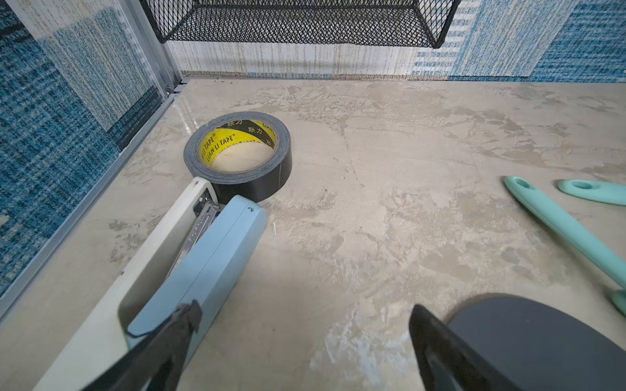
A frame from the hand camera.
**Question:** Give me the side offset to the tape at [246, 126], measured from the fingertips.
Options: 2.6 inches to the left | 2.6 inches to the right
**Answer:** 2.6 inches to the left

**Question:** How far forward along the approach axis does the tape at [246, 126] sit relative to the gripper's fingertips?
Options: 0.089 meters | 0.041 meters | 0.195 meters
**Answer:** 0.195 meters

